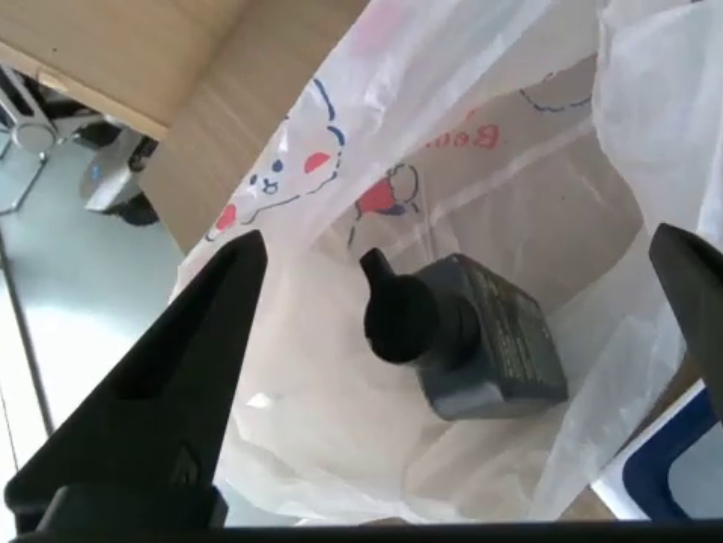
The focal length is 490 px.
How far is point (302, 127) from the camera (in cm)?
18.5
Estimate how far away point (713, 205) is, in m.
0.18
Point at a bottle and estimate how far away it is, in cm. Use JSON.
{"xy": [454, 322], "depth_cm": 17.3}
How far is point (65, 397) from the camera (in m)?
1.82
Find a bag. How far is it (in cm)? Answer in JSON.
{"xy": [506, 128], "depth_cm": 30.8}
